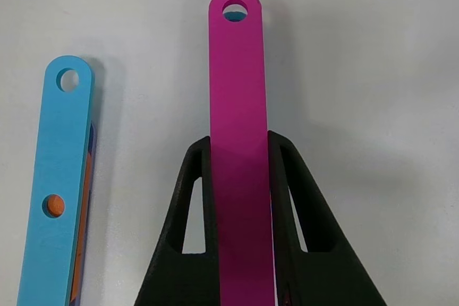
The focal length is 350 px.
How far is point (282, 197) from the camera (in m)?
0.10
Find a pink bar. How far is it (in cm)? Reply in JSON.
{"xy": [241, 152], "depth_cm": 12.0}
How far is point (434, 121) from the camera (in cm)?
13.0
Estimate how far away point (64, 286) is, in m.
0.13
